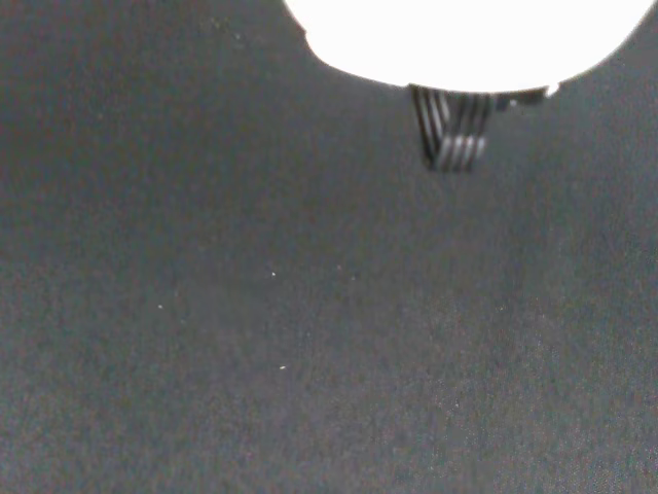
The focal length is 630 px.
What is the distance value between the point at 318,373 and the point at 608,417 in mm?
101

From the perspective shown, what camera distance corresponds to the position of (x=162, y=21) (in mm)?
208

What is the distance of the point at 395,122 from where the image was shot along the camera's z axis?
0.696 feet

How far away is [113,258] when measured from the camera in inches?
8.25

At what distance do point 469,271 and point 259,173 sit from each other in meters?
0.08

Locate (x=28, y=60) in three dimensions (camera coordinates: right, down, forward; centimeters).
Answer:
(-9.9, -6.1, 20.7)

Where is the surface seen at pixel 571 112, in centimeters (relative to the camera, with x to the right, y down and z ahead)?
(8.1, -4.6, 21.4)

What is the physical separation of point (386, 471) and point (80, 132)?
152 millimetres

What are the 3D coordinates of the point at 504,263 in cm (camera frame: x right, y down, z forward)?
(5.9, 0.5, 21.5)

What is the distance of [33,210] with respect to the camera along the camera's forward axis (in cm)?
20.8

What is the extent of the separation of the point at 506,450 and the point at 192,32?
0.576 feet

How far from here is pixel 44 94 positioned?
207 mm

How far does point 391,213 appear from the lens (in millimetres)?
213

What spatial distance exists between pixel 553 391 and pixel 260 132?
133 millimetres

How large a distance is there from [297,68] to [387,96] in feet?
0.10

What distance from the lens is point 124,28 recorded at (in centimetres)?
20.8

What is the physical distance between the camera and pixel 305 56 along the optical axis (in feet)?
0.69

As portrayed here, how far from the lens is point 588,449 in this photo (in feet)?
0.71
